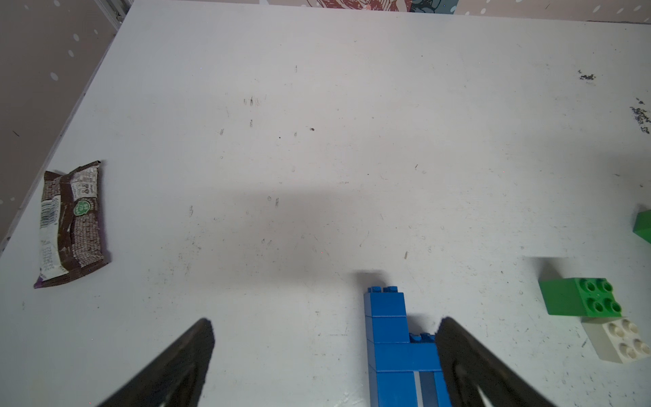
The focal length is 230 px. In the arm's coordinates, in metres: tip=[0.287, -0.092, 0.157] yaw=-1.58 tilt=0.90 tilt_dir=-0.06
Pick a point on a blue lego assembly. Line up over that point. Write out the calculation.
Blue lego assembly: pixel (403, 352)
Spot straight below the gripper: (315, 318)
Offset right in the image ≈ 0.074 m
Offset up in the image ≈ -0.023 m
Image right, in the arm's axes = (cos(yaw), sin(yaw)) = (cos(-1.58), sin(-1.58)) = (-0.009, -1.000)
Image up, in the arm's axes = (-sin(yaw), cos(yaw)) = (1.000, -0.009)
Move = offset right * image right + offset up * image up = 0.074 * (-0.009, -1.000) + (-0.023) * (1.000, -0.009) = (-0.024, -0.074) m
Goal = tip + move = (0.287, -0.092) + (-0.024, -0.074) = (0.263, -0.166) m
Distance to move = sqrt((-0.024)^2 + (-0.074)^2) = 0.078 m
Lined up before moving (within 0.02 m)? 0.078 >= 0.02, so no
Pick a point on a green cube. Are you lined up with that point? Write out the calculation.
Green cube: pixel (577, 297)
Spot straight below the gripper: (315, 318)
Offset right in the image ≈ 0.244 m
Offset up in the image ≈ 0.016 m
Image right, in the arm's axes = (cos(yaw), sin(yaw)) = (cos(-1.58), sin(-1.58)) = (-0.009, -1.000)
Image up, in the arm's axes = (-sin(yaw), cos(yaw)) = (1.000, -0.009)
Move = offset right * image right + offset up * image up = 0.244 * (-0.009, -1.000) + 0.016 * (1.000, -0.009) = (0.014, -0.244) m
Goal = tip + move = (0.287, -0.092) + (0.014, -0.244) = (0.301, -0.336) m
Distance to move = sqrt(0.014^2 + (-0.244)^2) = 0.244 m
Lined up (within 0.02 m)? 0.244 >= 0.02, so no
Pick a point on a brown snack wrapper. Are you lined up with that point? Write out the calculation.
Brown snack wrapper: pixel (68, 232)
Spot straight below the gripper: (315, 318)
Offset right in the image ≈ -0.255 m
Offset up in the image ≈ 0.075 m
Image right, in the arm's axes = (cos(yaw), sin(yaw)) = (cos(-1.58), sin(-1.58)) = (-0.009, -1.000)
Image up, in the arm's axes = (-sin(yaw), cos(yaw)) = (1.000, -0.009)
Move = offset right * image right + offset up * image up = -0.255 * (-0.009, -1.000) + 0.075 * (1.000, -0.009) = (0.077, 0.254) m
Goal = tip + move = (0.287, -0.092) + (0.077, 0.254) = (0.364, 0.162) m
Distance to move = sqrt(0.077^2 + 0.254^2) = 0.265 m
Lined up (within 0.02 m)? 0.265 >= 0.02, so no
